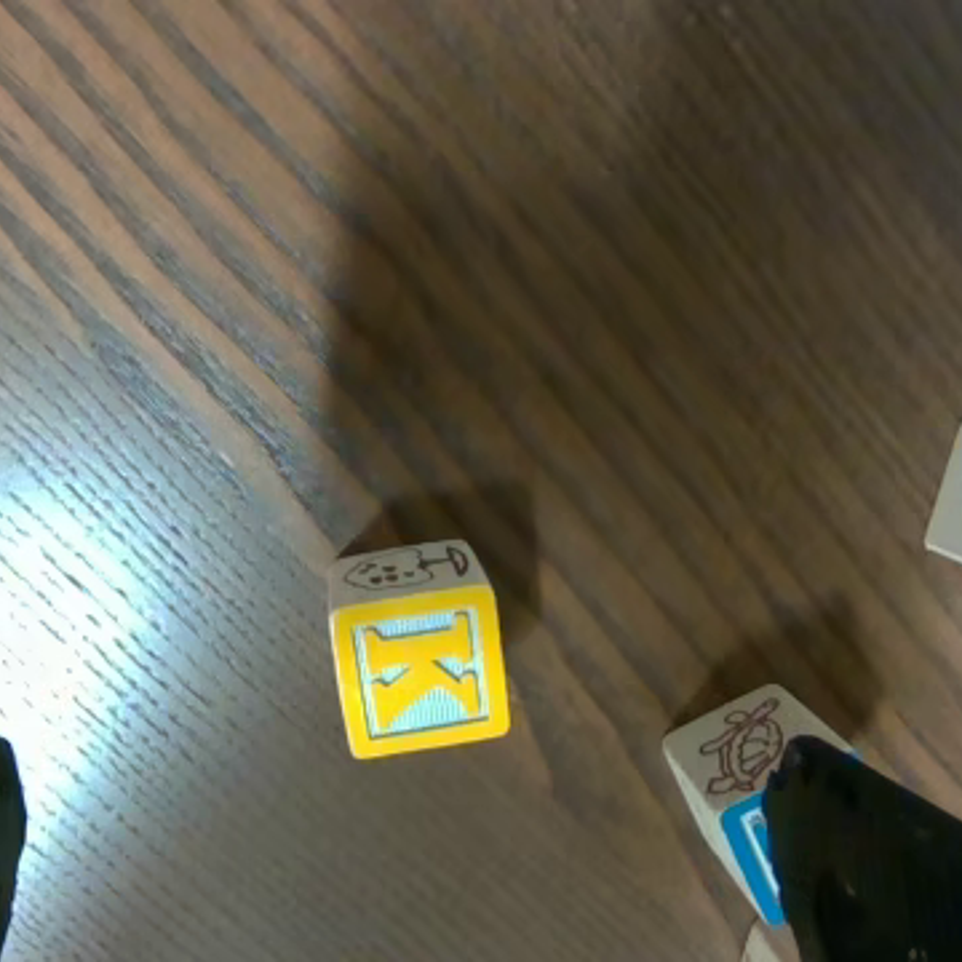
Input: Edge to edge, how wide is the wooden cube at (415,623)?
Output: 29 mm
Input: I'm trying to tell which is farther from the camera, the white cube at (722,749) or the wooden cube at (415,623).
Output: The white cube
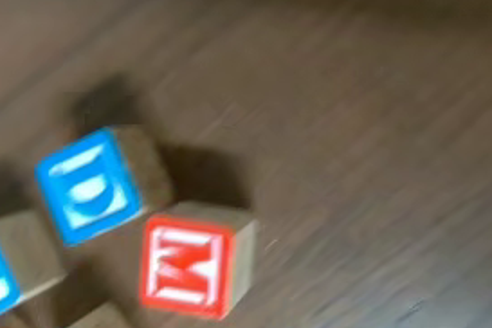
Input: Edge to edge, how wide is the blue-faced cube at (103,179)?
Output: 40 mm
